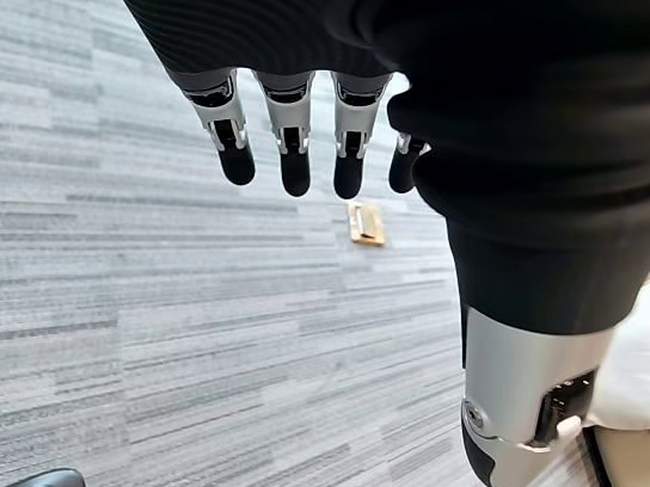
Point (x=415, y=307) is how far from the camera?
Approximately 96.1 centimetres.

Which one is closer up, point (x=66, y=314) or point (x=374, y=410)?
Point (x=66, y=314).

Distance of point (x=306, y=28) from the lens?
Approximately 7.5 centimetres.

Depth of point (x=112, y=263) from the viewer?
Approximately 58.9 centimetres.

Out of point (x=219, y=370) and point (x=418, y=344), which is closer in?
Point (x=219, y=370).

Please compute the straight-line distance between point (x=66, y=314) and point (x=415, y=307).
Approximately 74.8 centimetres.

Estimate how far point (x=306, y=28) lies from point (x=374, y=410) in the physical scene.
Approximately 82.9 centimetres.

